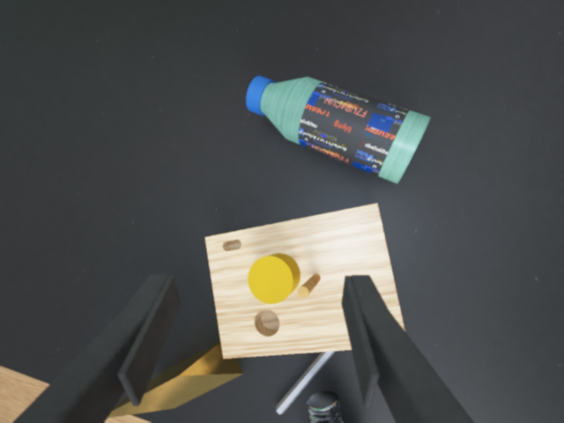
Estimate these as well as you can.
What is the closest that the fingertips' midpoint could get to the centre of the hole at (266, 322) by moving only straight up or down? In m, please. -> 0.067
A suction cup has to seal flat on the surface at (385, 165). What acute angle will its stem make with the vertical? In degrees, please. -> 52
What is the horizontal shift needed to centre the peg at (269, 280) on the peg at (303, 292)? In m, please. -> 0.030
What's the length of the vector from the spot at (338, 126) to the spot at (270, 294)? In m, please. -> 0.131
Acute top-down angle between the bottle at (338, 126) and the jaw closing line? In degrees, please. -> 26
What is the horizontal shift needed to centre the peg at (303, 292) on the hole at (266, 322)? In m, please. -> 0.056
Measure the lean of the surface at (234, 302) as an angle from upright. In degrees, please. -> 90
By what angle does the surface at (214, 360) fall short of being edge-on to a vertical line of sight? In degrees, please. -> 0
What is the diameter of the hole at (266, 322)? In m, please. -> 0.022
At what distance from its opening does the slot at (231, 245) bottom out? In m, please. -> 0.012
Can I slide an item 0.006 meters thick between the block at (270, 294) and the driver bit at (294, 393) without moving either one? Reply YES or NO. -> NO.
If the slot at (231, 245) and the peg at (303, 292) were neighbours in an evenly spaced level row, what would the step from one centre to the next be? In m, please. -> 0.077
